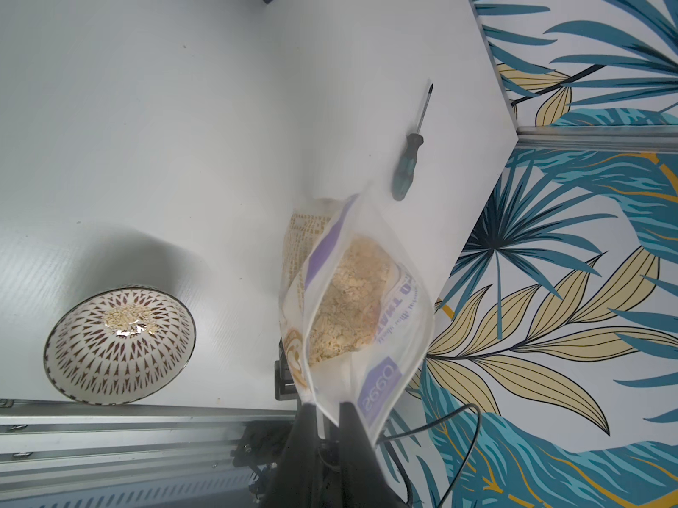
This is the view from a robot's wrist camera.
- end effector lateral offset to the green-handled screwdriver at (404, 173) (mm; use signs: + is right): +127
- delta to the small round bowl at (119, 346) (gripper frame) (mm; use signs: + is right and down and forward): (-214, +126, +160)
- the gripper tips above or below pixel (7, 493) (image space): above
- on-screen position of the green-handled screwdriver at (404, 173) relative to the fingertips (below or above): above
